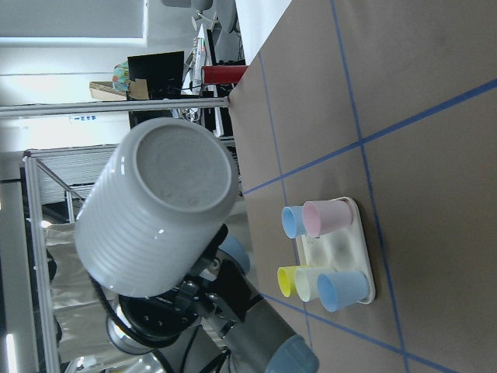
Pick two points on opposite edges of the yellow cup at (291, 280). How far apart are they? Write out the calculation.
Physical span ≈ 7.2 cm
Edges: (291, 266), (291, 294)
Span in the image = 294 − 266 = 28 px
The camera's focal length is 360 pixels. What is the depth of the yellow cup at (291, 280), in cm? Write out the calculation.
Depth = focal length × physical span ÷ span in the image = 360 × 7.2 ÷ 28 = 92.6 cm
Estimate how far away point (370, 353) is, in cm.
75.4
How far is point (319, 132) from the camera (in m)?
0.84
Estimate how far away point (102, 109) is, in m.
1.34
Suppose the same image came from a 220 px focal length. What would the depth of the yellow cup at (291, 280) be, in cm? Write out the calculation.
Depth = focal length × physical span ÷ span in the image = 220 × 7.2 ÷ 28 = 56.6 cm
